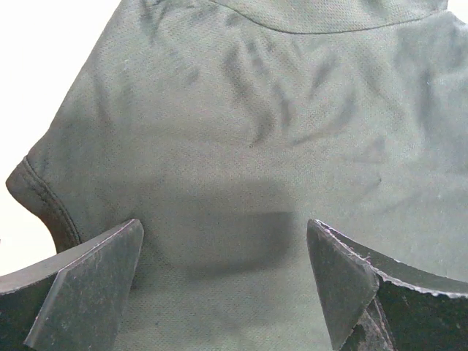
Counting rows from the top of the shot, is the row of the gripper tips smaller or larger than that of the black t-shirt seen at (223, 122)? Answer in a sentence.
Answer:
The row number is larger for the gripper tips.
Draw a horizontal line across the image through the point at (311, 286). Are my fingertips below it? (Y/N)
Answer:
N.
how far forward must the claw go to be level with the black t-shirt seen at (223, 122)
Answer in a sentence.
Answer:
The black t-shirt lies ahead of the gripper tips, along the gripper axis, by 45 millimetres.
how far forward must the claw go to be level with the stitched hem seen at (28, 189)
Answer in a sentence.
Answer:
The stitched hem seen at (28, 189) lies ahead of the gripper tips, along the gripper axis, by 10 millimetres.
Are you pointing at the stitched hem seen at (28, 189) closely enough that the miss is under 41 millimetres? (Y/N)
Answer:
N.
